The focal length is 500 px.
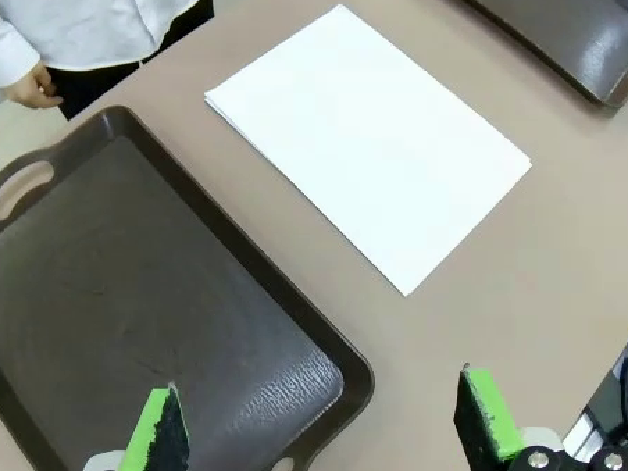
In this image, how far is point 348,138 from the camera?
514mm

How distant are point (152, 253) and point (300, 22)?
0.33m

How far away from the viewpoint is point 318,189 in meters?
0.49

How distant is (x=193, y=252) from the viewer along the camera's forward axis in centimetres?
46.2

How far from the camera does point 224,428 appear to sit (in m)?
0.41

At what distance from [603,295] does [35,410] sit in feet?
1.90

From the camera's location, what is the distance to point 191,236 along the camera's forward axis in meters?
0.47

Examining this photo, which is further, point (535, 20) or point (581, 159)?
point (535, 20)

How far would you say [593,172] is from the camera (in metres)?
0.52

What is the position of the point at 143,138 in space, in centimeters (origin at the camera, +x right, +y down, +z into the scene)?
(-17.2, -9.9, 48.3)

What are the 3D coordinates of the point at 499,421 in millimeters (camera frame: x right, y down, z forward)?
(44, 44, 108)

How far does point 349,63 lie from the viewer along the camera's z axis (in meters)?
0.55

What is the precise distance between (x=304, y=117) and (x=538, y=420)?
0.39 metres

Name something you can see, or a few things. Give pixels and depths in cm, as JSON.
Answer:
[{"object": "documents", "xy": [370, 143], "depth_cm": 51.3}]

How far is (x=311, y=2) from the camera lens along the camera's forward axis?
22.89 inches

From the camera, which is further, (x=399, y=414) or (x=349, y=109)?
(x=349, y=109)

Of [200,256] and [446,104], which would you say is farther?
[446,104]

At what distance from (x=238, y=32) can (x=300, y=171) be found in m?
0.20
